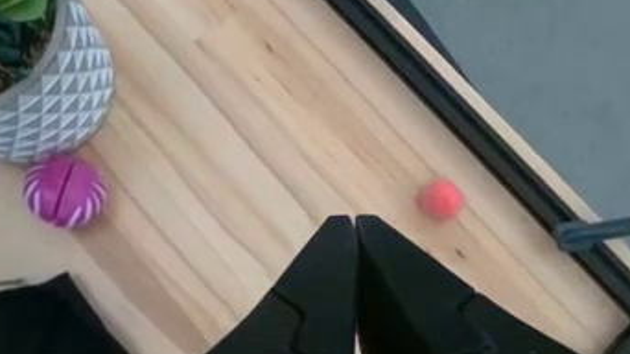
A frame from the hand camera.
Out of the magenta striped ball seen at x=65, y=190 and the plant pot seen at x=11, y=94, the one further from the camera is the magenta striped ball.
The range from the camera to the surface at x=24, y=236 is 44.2cm.
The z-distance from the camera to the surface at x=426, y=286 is 7.8cm.
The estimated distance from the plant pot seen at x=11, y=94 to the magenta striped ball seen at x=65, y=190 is 9.2cm.
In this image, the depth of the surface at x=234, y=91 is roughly 48.0cm.
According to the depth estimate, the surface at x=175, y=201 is 45.7cm from the camera.
